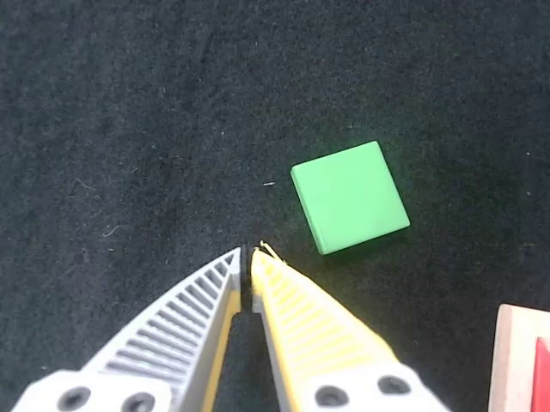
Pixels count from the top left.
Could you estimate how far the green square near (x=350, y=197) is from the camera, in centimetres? roughly 14.5 cm
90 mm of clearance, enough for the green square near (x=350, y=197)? yes
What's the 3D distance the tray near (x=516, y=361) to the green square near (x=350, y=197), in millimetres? roughly 84 mm
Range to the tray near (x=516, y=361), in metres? roughly 0.141 m
